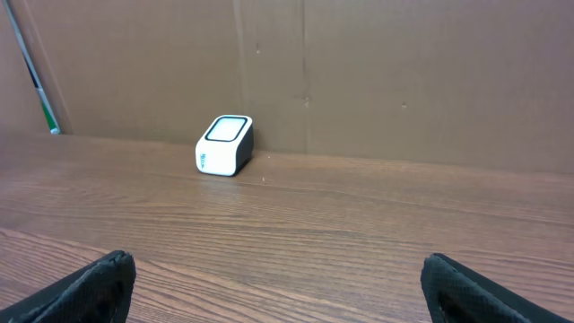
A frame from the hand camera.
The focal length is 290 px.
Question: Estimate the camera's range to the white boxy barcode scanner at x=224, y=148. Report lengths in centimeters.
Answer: Around 55.8 cm.

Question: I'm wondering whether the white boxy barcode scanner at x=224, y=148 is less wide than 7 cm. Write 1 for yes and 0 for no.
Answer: 0

